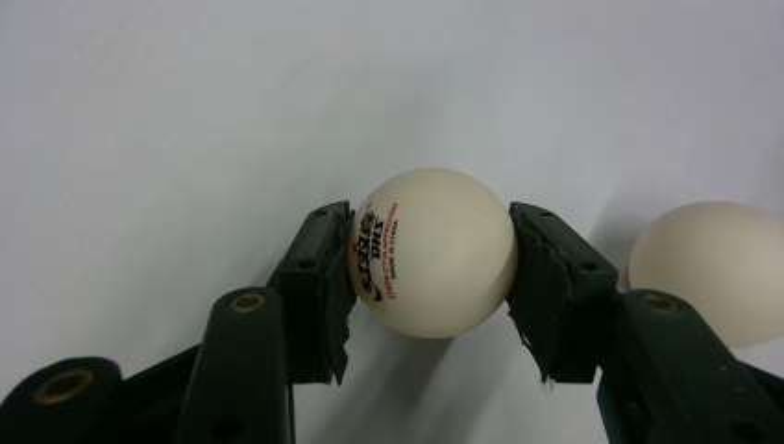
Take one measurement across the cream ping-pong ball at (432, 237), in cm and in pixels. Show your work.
Physical size ≈ 3.3 cm
Edge pixels: (432, 169), (432, 337)
Apparent size = 337 − 169 = 168 px
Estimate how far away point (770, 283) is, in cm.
9.2
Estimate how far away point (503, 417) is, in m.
0.115
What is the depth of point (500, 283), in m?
0.076
